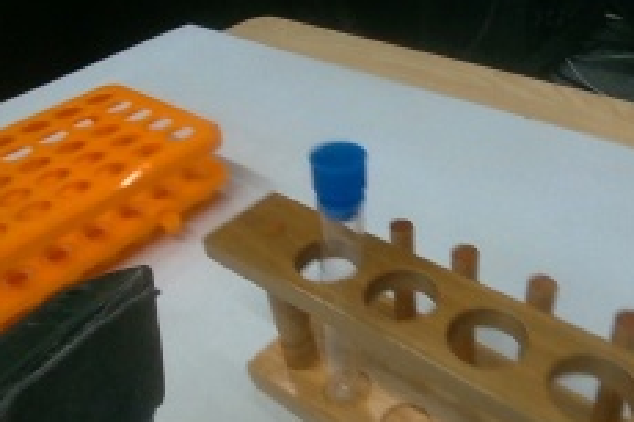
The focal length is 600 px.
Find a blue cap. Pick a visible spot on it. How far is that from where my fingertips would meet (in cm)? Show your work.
Where the fingertips would meet: at (437, 291), depth ~ 11.2 cm
Blue cap: at (340, 155), depth ~ 16.9 cm
Ahead = object depth - fingertip depth = 16.9 - 11.2 = 5.7 cm
Right of the fingertips ~ -2.3 cm
Down from the fingertips ~ -3.5 cm
Straight-line distance = sqrt(ahead**2 + right**2 + down**2) = sqrt(5.7**2 + (-2.3)**2 + (-3.5)**2) = 7.1 cm
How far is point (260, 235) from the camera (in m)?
0.209
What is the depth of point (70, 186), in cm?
31.6
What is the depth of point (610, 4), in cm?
199.3
